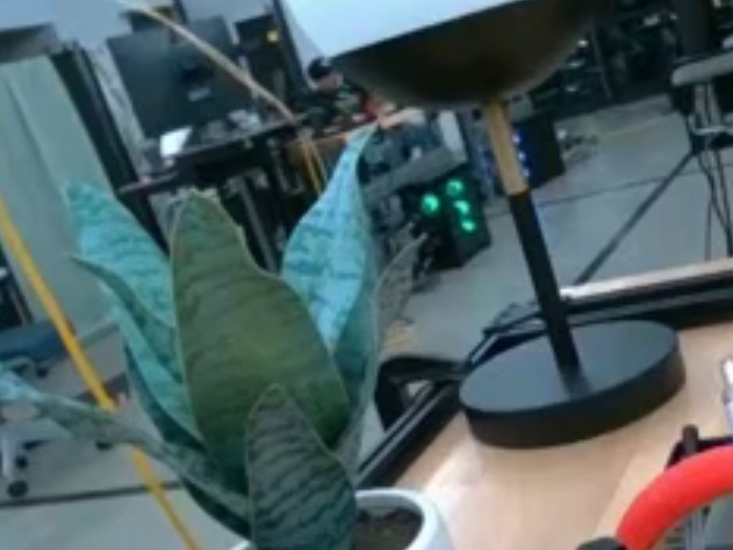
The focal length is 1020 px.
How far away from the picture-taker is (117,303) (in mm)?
424

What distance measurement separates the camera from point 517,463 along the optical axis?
1.997 ft

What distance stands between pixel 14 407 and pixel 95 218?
0.381 ft

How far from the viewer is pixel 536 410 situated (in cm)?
61.6

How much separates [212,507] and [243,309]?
9.9 cm

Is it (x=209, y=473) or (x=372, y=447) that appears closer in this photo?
(x=209, y=473)

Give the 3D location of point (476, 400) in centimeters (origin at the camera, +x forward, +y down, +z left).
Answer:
(66.8, 8.3, -7.3)

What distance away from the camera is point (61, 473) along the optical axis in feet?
13.469

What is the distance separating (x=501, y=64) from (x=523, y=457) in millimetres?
232

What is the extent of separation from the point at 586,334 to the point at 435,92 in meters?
0.226

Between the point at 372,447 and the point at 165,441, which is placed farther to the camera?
the point at 372,447

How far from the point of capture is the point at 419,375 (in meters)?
0.771

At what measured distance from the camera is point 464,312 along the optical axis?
4.196 metres

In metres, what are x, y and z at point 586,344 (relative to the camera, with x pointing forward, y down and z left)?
(0.701, 0.048, -0.154)

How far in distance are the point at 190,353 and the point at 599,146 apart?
16.600 ft

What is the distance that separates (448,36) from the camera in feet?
1.853

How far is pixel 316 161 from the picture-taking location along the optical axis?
4.922 metres

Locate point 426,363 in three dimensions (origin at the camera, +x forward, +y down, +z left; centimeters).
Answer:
(76.7, 6.6, -4.6)

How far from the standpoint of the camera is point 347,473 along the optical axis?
0.387m

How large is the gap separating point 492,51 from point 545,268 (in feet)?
0.509
